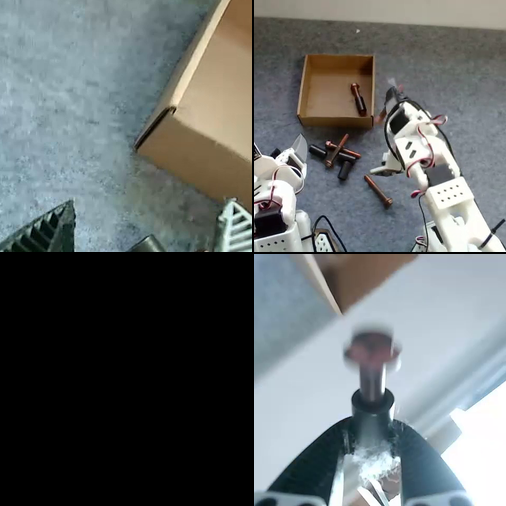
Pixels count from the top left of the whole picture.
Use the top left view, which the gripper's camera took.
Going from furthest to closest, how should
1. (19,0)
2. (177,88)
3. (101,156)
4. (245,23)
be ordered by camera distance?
(245,23) → (19,0) → (101,156) → (177,88)

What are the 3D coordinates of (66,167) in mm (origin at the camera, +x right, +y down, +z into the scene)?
(-33, 23, 213)

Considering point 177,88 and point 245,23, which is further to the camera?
point 245,23

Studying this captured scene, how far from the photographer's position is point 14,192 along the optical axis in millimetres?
196

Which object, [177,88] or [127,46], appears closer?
[177,88]

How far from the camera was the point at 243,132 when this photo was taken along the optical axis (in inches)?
10.41

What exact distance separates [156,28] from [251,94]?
82mm

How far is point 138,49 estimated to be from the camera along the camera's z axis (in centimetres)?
27.5

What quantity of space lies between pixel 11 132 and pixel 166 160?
8.9 centimetres

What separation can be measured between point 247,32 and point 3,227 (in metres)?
0.233

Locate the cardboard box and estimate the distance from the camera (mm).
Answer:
(240,182), 209 mm

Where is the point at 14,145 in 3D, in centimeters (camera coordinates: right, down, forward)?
(-6.1, 1.1, 20.9)

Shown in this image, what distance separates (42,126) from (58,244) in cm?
11.4

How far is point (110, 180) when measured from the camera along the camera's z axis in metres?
0.218

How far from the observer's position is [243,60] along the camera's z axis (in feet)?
0.979

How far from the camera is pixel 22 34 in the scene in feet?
0.816

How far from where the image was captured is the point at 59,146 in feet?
0.715

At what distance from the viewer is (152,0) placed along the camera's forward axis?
0.305m
